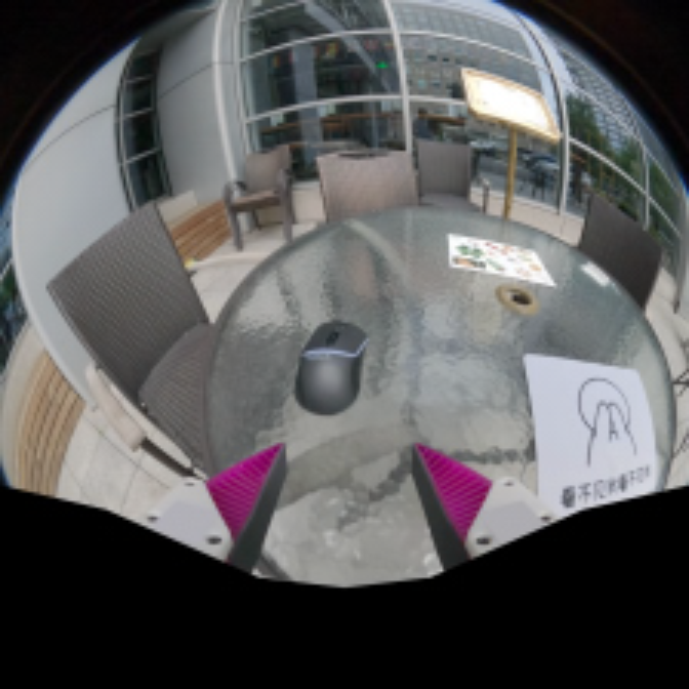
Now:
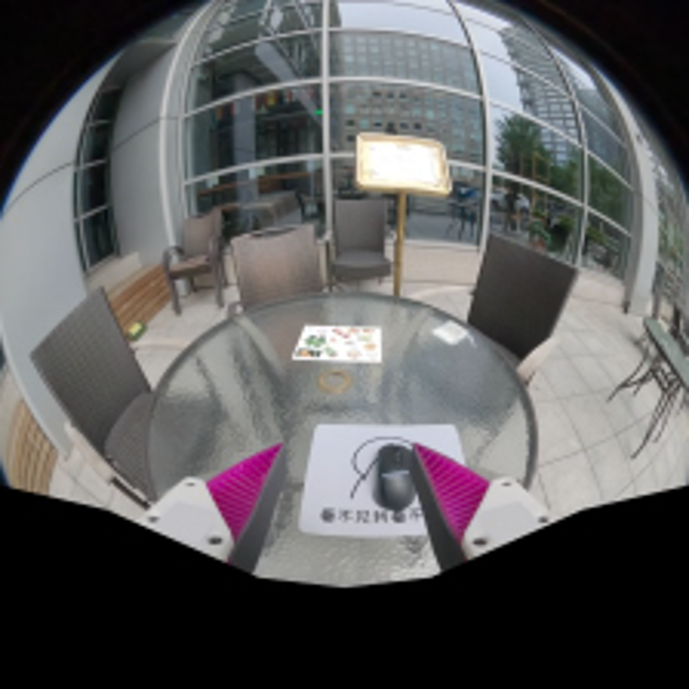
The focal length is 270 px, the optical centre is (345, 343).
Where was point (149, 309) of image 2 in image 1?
[206, 244]
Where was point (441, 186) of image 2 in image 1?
[548, 130]
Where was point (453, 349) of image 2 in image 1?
[606, 291]
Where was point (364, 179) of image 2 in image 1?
[477, 107]
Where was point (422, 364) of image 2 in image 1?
[591, 299]
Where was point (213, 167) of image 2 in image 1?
[276, 106]
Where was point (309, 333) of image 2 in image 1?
[458, 243]
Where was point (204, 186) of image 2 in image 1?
[267, 123]
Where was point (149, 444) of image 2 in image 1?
[214, 386]
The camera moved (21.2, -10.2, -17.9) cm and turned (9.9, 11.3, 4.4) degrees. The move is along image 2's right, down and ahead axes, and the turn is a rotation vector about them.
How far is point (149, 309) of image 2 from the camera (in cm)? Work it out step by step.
Same point in image 1: (206, 244)
Lens distortion: too large to triangulate
Depth ≈ 242.8 cm
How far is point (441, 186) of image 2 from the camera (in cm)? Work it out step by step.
Same point in image 1: (548, 130)
Lens distortion: too large to triangulate
Depth ≈ 99.8 cm
